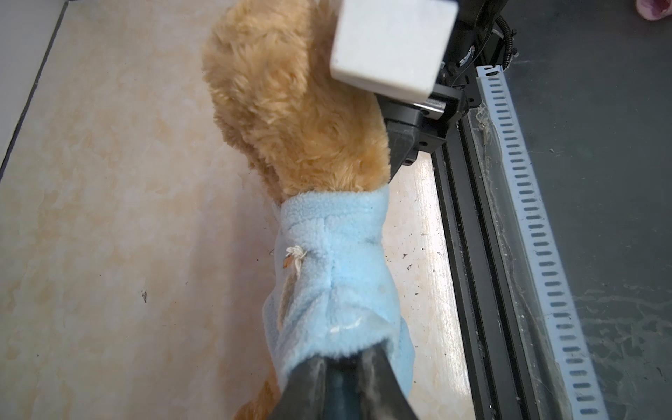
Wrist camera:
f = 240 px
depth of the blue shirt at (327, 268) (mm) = 91
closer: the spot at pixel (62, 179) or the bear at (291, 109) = bear at (291, 109)
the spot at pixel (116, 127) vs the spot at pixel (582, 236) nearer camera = spot at pixel (582, 236)
